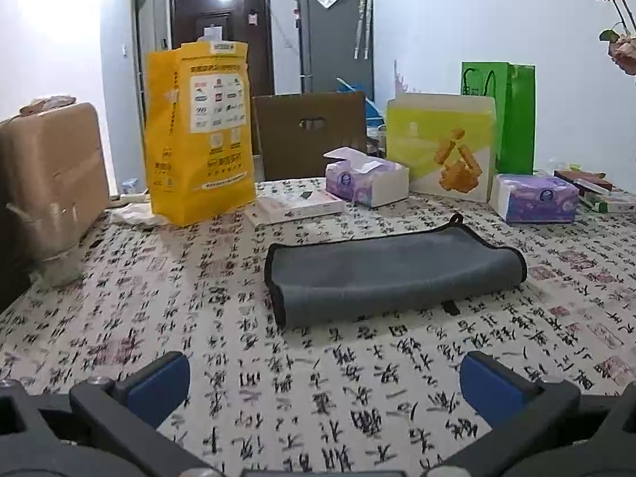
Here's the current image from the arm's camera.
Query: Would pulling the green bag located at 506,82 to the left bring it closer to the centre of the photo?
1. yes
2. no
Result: 1. yes
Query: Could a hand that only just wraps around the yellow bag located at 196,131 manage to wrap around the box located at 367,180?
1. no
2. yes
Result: 2. yes
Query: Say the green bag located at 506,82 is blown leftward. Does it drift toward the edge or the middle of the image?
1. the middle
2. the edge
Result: 1. the middle
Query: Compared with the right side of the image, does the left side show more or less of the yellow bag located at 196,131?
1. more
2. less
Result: 1. more
